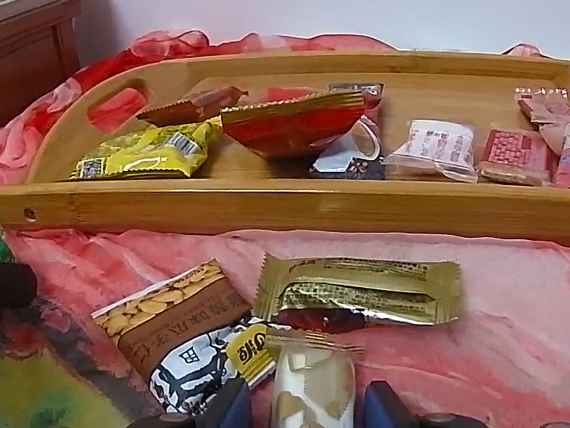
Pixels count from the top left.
If you pan a magnifier upward starting at the photo's bottom edge, which of the yellow packet at pixel (149,153) or the black-and-white packet at pixel (196,373) does it pass over first?
Answer: the black-and-white packet
Pushing the black-and-white packet at pixel (196,373) from its left side in the image, would it travel toward the middle or the edge of the photo?
Answer: the middle
From the viewpoint of someone looking back toward the camera, is the gold packet at pixel (358,292) left of the black-and-white packet at pixel (196,373)?
Answer: yes
